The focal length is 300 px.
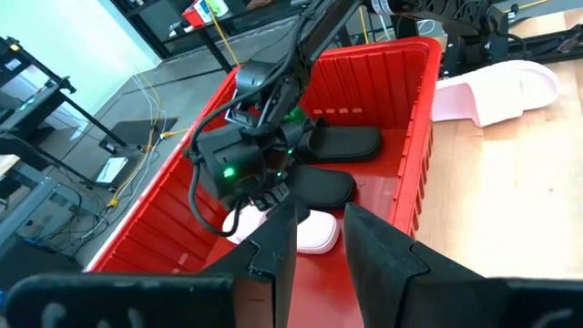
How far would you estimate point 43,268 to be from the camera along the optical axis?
7.605 ft

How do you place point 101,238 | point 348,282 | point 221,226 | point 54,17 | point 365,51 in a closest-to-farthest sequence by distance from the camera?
1. point 348,282
2. point 365,51
3. point 221,226
4. point 101,238
5. point 54,17

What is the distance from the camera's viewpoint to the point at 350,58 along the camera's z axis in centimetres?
56.9

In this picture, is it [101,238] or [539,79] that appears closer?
[539,79]

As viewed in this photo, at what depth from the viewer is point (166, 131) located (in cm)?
331.6

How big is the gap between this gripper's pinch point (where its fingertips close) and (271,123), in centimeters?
23.4

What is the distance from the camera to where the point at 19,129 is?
8.358 ft

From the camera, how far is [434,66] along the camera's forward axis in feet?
1.45

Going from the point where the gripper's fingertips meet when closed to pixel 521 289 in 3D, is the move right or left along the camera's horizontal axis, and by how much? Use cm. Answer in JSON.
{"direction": "right", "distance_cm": 1.7}

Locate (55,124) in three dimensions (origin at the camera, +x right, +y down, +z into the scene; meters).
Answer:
(-3.633, -0.647, 4.428)

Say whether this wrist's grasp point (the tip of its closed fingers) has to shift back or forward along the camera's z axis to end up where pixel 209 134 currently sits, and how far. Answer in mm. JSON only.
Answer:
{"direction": "forward", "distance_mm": 215}

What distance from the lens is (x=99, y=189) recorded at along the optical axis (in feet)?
10.21

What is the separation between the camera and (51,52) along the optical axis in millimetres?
3910

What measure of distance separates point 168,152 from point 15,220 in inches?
50.82

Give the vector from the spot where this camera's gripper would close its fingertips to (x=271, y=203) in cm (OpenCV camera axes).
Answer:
(-4.5, 3.7, 34.0)

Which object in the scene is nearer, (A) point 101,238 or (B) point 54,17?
(A) point 101,238

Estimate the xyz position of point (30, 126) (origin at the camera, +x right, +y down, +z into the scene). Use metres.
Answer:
(-2.351, -0.364, 2.599)

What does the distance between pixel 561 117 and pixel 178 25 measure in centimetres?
280.5

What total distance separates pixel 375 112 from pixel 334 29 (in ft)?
1.00

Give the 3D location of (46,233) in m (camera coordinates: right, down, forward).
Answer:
(-2.418, 0.653, 2.850)

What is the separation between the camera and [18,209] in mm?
2365

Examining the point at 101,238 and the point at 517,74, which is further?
the point at 101,238

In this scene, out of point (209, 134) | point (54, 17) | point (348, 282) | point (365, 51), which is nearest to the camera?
point (209, 134)

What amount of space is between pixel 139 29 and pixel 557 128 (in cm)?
584.1

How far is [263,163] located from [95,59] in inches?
205.82

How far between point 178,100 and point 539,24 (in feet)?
12.21

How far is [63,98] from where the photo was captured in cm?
271.5
